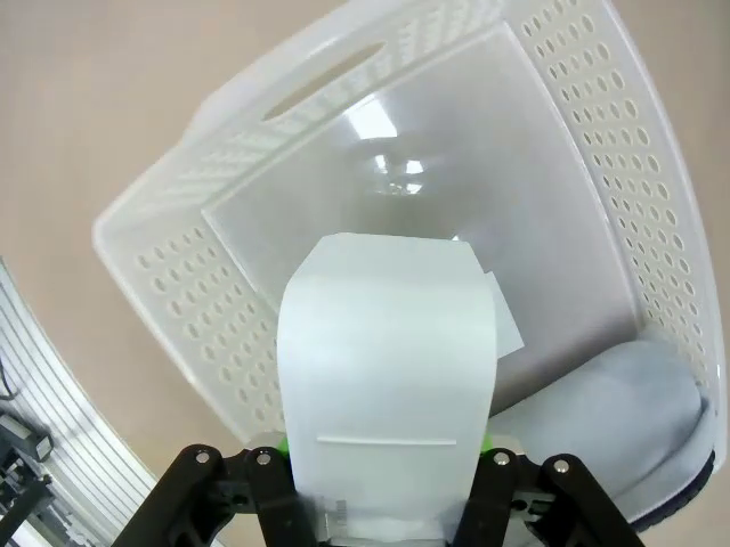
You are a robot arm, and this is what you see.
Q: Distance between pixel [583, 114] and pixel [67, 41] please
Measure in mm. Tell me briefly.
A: About 319 mm, straight-line.
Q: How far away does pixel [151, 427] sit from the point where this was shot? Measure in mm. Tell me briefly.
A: About 290 mm.
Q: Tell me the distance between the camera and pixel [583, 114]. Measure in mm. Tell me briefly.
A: Close to 155 mm.
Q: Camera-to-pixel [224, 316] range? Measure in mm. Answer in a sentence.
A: The camera is 193 mm from pixel [224, 316].
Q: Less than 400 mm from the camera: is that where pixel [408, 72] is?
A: Yep
